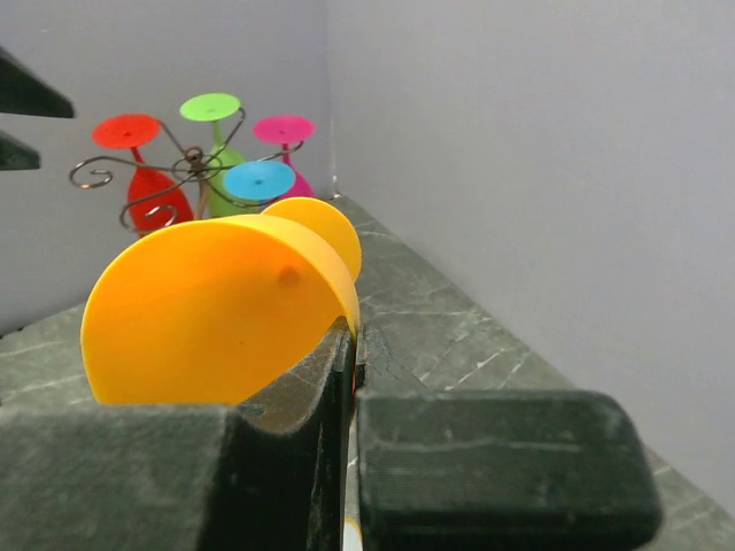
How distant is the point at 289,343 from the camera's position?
0.193m

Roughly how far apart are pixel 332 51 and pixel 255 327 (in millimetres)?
773

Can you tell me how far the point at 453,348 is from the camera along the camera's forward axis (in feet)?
2.446

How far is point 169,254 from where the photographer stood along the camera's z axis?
0.514 ft

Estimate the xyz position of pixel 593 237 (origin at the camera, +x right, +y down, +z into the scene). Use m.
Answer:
(0.276, -0.045, 0.571)

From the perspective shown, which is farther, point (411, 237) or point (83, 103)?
point (411, 237)

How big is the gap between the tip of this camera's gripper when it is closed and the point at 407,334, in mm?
622

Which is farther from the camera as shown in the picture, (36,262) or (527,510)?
(36,262)

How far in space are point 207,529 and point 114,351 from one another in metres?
0.142

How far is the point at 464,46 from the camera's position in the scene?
60.2cm

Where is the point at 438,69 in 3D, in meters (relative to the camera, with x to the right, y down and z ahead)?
(0.090, -0.296, 0.656)

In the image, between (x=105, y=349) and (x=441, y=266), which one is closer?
(x=105, y=349)

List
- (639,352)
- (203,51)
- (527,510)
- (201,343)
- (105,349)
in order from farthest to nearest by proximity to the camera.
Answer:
(203,51), (639,352), (201,343), (105,349), (527,510)

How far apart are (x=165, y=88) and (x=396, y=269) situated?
1.617 feet

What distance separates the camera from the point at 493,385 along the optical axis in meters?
0.700

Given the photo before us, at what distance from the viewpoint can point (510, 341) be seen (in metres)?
0.760

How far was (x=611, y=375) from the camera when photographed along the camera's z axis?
643 mm

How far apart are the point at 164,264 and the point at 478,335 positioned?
2.189 ft

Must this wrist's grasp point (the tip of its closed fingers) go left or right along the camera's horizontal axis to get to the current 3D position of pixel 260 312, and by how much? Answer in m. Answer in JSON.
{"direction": "left", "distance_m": 0.046}

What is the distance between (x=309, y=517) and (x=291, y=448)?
2.4 cm

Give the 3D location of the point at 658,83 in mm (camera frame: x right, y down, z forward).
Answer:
(277, -186, 438)

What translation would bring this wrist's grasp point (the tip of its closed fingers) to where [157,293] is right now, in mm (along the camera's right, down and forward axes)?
(-74, -9, 10)

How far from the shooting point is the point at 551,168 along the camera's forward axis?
1.892 feet

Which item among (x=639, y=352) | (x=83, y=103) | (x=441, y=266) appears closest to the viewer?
(x=639, y=352)

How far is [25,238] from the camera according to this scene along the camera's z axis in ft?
2.278

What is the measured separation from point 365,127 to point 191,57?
1.047 ft

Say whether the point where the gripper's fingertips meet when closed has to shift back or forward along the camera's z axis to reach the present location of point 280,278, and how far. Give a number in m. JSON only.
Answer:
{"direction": "forward", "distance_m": 0.041}
